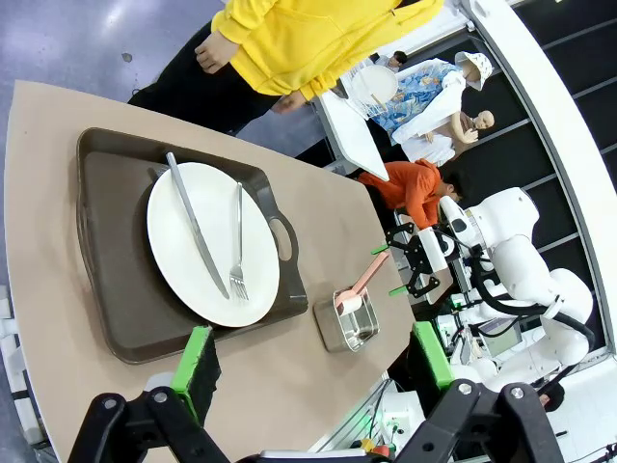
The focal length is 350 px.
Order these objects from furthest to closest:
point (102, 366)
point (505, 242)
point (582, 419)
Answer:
point (582, 419) → point (505, 242) → point (102, 366)

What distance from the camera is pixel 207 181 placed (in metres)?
0.526

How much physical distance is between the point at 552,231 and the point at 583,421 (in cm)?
243.9

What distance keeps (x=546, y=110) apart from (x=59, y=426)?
16.423 ft

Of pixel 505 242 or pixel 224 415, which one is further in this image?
pixel 505 242

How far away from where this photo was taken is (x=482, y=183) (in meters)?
4.305

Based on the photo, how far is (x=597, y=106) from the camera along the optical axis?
10.284 ft

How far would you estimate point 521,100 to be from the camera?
380.2 centimetres

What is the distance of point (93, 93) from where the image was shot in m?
1.311

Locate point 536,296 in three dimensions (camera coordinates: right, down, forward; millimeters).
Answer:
(423, 111, 546)

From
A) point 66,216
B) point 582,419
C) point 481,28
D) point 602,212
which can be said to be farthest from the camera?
point 481,28

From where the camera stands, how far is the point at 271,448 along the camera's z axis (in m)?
0.441

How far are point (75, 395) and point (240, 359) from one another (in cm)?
24.8

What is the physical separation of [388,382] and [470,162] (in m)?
4.046

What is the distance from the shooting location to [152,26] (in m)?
1.795

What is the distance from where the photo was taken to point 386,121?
211.1 centimetres

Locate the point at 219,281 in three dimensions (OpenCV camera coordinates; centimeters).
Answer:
(-12.4, 6.2, 47.6)

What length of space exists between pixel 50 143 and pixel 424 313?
221.5 cm

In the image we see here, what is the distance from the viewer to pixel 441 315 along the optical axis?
7.252 feet

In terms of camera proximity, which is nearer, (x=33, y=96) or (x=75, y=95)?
(x=33, y=96)

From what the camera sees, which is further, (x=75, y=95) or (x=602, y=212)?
(x=602, y=212)

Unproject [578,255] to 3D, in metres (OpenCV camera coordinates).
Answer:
(3.536, 0.240, 3.600)

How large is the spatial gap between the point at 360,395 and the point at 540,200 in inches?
172.89
